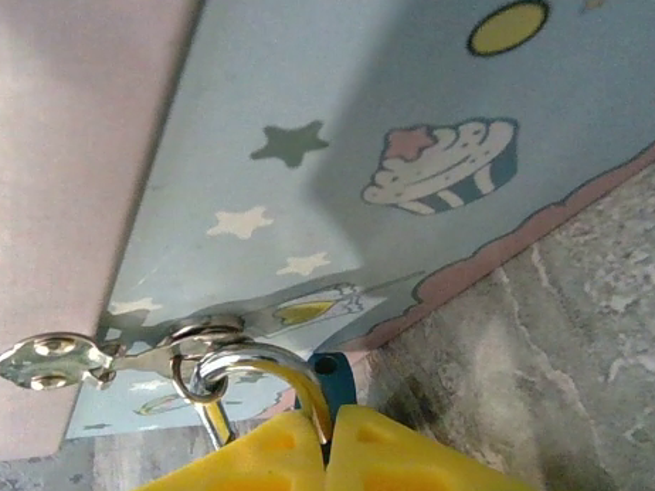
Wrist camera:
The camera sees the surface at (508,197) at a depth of 69 millimetres.
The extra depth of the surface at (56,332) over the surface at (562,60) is 26 millimetres.
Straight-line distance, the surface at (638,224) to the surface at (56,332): 77 millimetres.
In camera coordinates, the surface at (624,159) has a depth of 66 millimetres.
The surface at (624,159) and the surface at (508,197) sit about 14 millimetres from each other.
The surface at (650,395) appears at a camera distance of 67 millimetres.
